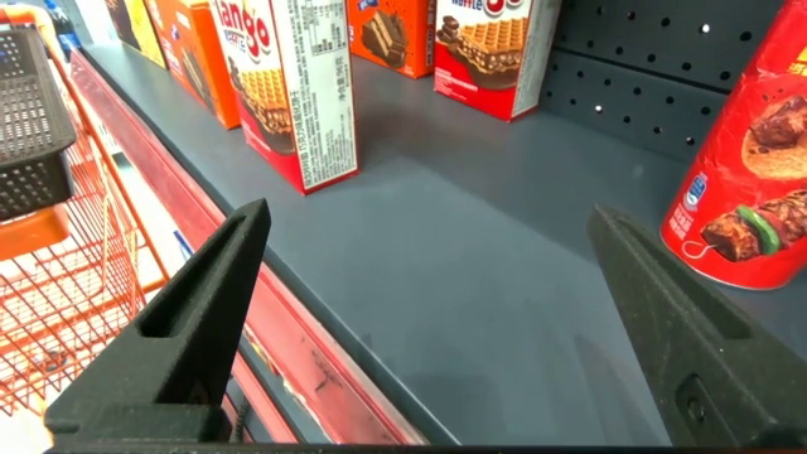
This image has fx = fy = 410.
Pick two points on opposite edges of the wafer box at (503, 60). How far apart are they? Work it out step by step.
Real span ≈ 10.6 cm
Endpoints: (435, 60), (546, 60)
Span in the image = 546 - 435 = 111 px
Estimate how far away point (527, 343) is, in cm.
19.8
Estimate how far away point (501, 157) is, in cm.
33.3
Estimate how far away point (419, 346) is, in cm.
19.9
